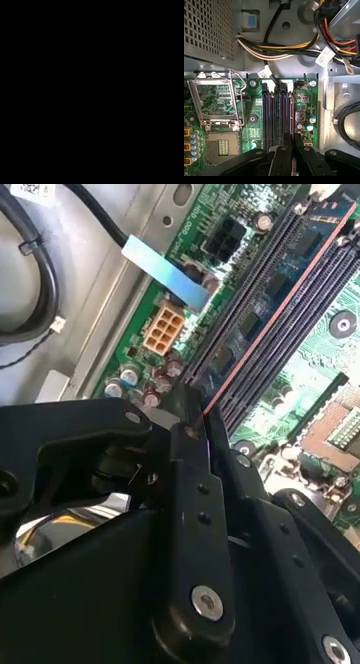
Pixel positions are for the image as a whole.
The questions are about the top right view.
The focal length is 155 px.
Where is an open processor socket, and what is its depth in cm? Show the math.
Position in the image: (222, 146)
Edges: (206, 148), (238, 148)
Span in pixels = 238 - 206 = 32 px
Physical span ≈ 4.1 cm
Depth = focal length · physical span / span in pixels = 155 · 4.1 / 32 = 19.9 cm
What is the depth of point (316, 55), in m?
0.18
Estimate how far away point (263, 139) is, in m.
0.19
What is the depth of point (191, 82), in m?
0.16
